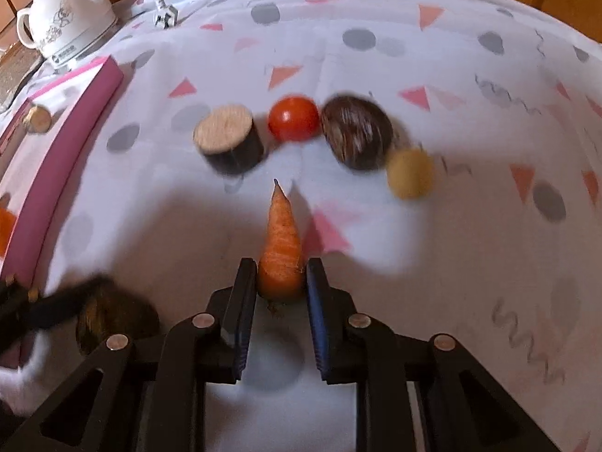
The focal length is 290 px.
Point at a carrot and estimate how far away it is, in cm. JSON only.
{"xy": [279, 267], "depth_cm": 11.3}
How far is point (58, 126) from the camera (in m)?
0.237
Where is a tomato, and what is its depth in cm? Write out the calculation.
Pixel: (295, 116)
Opposite edges: (293, 95), (293, 141)
Size in the image = 141 − 95 = 46 px
True size ≈ 2.6 cm
Distance = focal length × true size / size in the image = 290 × 2.6 / 46 = 16.4 cm
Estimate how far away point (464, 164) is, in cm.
14.5
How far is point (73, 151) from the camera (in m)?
0.189
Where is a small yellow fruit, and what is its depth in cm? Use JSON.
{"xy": [410, 170], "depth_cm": 12.8}
